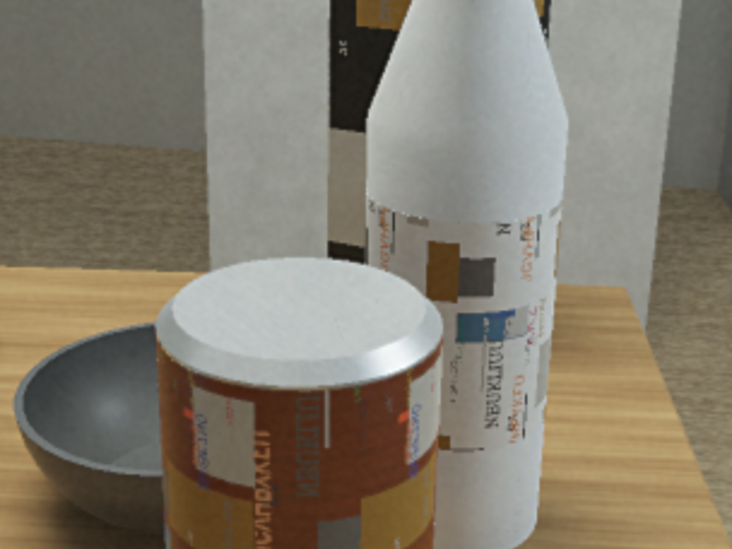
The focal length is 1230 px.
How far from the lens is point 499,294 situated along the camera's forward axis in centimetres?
36.7

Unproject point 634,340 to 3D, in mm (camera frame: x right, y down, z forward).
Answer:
(118, 29, 557)

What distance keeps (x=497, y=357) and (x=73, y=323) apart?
0.253 m

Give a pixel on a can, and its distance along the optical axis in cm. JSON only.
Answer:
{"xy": [299, 526], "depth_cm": 26.7}

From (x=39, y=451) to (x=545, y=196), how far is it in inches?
6.84

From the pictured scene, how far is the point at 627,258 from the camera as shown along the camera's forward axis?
2280 mm

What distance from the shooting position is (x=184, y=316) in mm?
276

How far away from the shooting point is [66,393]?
17.31 inches

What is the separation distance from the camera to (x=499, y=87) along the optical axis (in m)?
0.348

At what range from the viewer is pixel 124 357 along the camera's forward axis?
1.507ft

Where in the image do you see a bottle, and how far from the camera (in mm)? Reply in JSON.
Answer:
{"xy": [475, 167], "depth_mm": 351}

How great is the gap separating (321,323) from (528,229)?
10.9 cm

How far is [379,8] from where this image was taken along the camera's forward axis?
0.496 meters

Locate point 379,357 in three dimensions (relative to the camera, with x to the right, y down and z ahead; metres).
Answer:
(0.003, 0.017, 0.262)

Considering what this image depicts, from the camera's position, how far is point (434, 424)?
284mm
